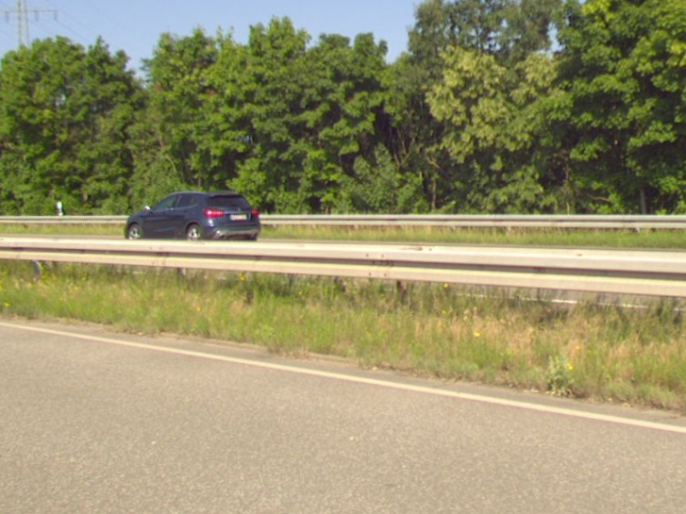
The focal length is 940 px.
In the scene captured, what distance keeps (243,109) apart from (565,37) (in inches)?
578

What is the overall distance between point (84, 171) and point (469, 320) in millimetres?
46057

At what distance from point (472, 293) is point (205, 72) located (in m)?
37.5

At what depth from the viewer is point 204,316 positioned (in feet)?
34.1

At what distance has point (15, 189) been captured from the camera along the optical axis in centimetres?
5351

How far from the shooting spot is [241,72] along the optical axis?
39.5 metres

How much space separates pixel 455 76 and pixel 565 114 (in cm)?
403

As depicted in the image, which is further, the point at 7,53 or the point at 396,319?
the point at 7,53

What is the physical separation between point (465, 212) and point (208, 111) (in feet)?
49.2

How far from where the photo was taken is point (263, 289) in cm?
1152

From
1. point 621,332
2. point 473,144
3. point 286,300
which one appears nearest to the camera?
point 621,332

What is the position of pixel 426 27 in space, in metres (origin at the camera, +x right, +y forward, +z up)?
(2.86, 31.66, 7.63)

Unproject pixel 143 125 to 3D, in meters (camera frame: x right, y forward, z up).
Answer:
(-10.21, 49.33, 6.60)

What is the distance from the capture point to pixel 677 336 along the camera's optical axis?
25.1 feet

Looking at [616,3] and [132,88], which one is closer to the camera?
[616,3]

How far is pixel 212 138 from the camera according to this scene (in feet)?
134

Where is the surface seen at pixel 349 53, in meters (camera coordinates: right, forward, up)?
(0.28, 36.89, 7.84)

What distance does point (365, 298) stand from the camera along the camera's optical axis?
1013cm

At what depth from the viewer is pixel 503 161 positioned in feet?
100.0

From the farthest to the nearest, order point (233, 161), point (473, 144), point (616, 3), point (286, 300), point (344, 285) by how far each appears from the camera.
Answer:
1. point (233, 161)
2. point (473, 144)
3. point (616, 3)
4. point (344, 285)
5. point (286, 300)

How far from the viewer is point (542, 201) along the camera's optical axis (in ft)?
98.3

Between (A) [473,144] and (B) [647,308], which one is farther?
(A) [473,144]

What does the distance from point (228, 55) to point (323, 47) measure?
15.2ft
